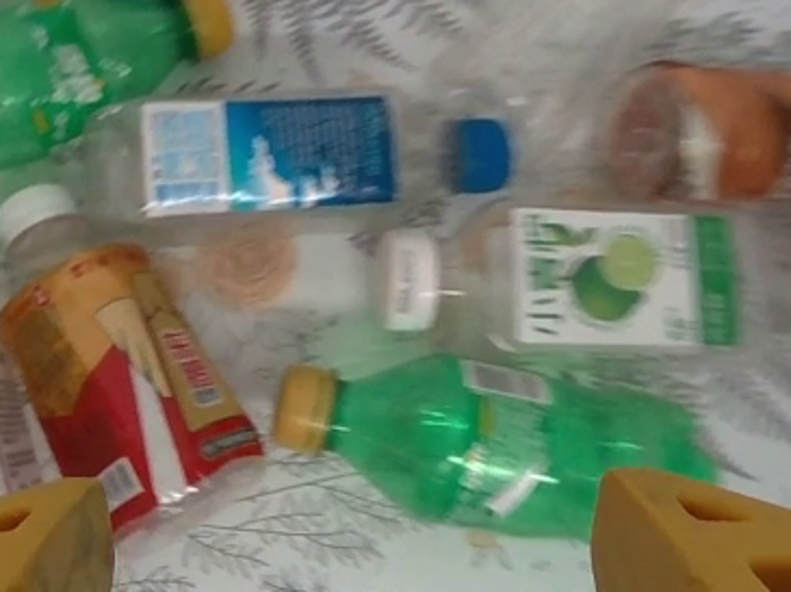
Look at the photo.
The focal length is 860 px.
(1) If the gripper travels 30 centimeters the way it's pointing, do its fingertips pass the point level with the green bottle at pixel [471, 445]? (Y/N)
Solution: Y.
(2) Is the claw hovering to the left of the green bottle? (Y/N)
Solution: Y.
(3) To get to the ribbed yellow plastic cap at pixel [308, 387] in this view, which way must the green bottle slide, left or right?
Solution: left
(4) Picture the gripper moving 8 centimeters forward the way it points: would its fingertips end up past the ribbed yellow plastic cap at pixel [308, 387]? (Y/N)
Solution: N.
